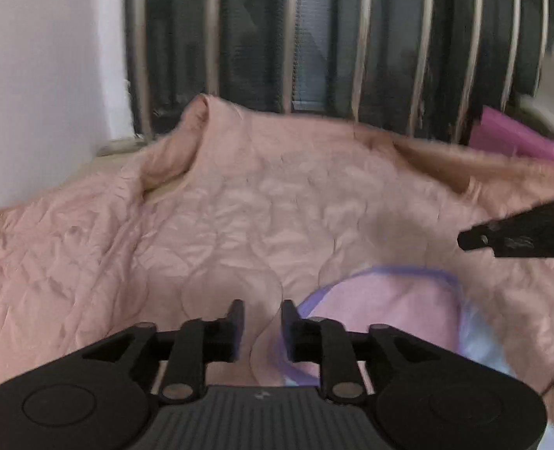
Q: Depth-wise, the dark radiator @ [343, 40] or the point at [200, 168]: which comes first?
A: point at [200, 168]
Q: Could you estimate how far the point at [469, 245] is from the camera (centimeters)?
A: 16.6
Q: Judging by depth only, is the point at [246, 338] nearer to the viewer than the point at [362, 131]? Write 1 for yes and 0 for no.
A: 1
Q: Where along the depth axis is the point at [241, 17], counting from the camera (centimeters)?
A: 43.0
